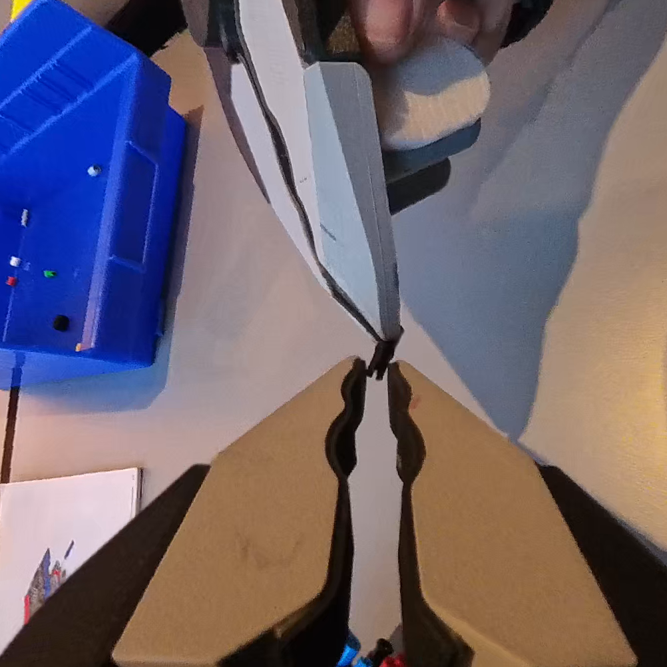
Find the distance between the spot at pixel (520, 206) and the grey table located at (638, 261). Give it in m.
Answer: Around 0.056 m.
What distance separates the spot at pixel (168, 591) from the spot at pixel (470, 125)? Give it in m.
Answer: Around 0.138 m.
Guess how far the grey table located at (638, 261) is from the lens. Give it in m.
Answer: Around 0.190 m.
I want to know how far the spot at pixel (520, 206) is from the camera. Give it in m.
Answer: Around 0.229 m.
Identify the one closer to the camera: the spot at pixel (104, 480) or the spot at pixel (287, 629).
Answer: The spot at pixel (287, 629).
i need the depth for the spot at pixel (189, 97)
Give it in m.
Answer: Around 0.438 m.
